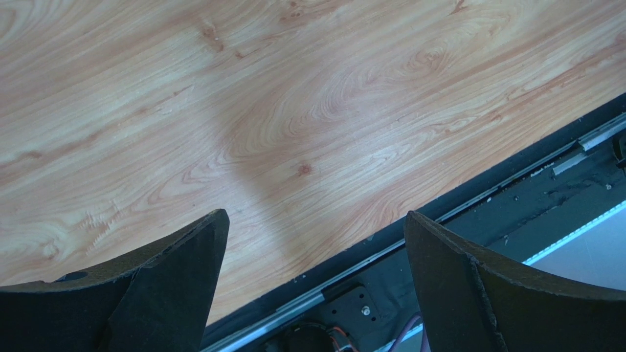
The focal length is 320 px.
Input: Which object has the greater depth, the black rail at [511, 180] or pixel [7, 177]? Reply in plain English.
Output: That would be the black rail at [511, 180].
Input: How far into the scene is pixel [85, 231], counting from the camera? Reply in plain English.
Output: The depth is 33.6 cm.
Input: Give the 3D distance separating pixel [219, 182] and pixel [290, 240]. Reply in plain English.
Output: 10.9 cm
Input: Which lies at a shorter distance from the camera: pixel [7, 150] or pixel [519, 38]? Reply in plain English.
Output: The closer one is pixel [7, 150].
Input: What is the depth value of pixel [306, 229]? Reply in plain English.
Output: Roughly 38.6 cm.
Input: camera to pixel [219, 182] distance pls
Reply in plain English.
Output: 35.4 cm or so.
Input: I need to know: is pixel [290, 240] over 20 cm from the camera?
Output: Yes.
